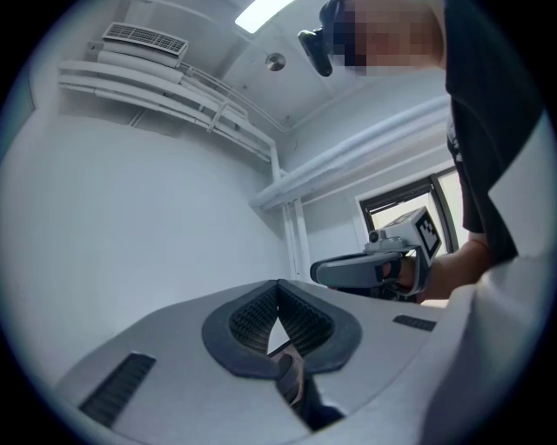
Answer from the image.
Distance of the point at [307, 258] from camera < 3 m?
Yes.

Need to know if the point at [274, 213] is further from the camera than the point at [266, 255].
Yes.

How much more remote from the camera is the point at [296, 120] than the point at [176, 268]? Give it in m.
About 0.93 m.

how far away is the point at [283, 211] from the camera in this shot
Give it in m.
About 1.81 m.

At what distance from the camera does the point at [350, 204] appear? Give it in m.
About 1.40 m.

